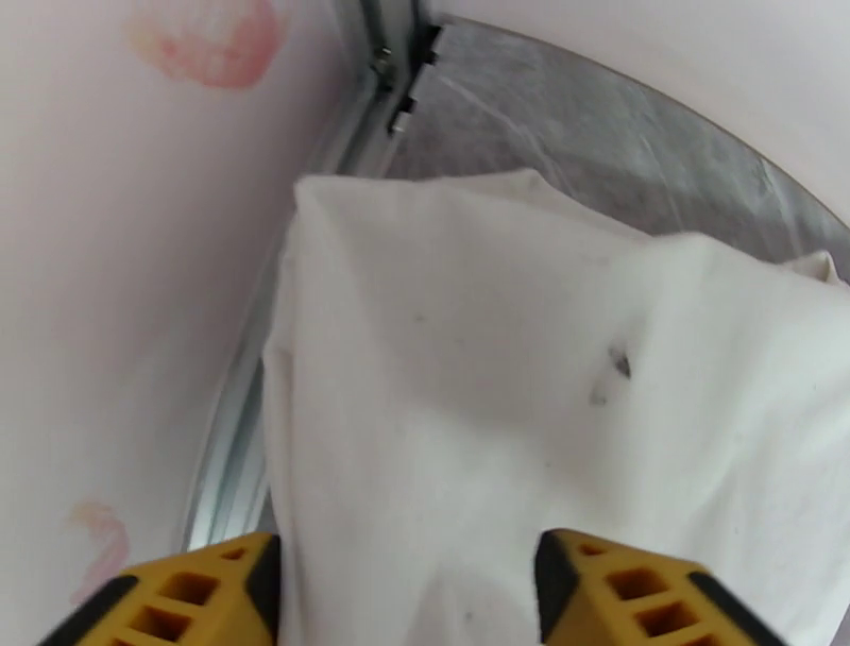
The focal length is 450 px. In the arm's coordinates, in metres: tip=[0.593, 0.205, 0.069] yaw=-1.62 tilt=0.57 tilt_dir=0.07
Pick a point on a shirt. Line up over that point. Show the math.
Shirt: at (510, 361)
Going straight down, the gripper lands at: (428, 508)
Offset right in the picture ≈ 0.023 m
Offset up in the picture ≈ 0.043 m
Picture right, in the arm's axes = (cos(yaw), sin(yaw)) = (cos(-1.62), sin(-1.62)) = (-0.049, -0.999)
Picture up, in the arm's axes = (-sin(yaw), cos(yaw)) = (0.999, -0.049)
Move = offset right × picture right + offset up × picture up = 0.023 × (-0.049, -0.999) + 0.043 × (0.999, -0.049) = (0.042, -0.025) m
Goal = tip + move = (0.593, 0.205) + (0.042, -0.025) = (0.635, 0.180) m
Length of the move = √(0.042² + (-0.025)²) = 0.049 m
Already lined up (within 0.02 m)? 0.049 ≥ 0.02, so no
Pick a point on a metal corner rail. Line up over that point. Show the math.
Metal corner rail: at (372, 96)
Going straight down, the gripper lands at: (428, 508)
Offset right in the picture ≈ -0.026 m
Offset up in the picture ≈ 0.160 m
Picture right, in the arm's axes = (cos(yaw), sin(yaw)) = (cos(-1.62), sin(-1.62)) = (-0.049, -0.999)
Picture up, in the arm's axes = (-sin(yaw), cos(yaw)) = (0.999, -0.049)
Move = offset right × picture right + offset up × picture up = -0.026 × (-0.049, -0.999) + 0.160 × (0.999, -0.049) = (0.161, 0.018) m
Goal = tip + move = (0.593, 0.205) + (0.161, 0.018) = (0.754, 0.223) m
Length of the move = √(0.161² + 0.018²) = 0.162 m
Already lined up (within 0.02 m)? 0.162 ≥ 0.02, so no
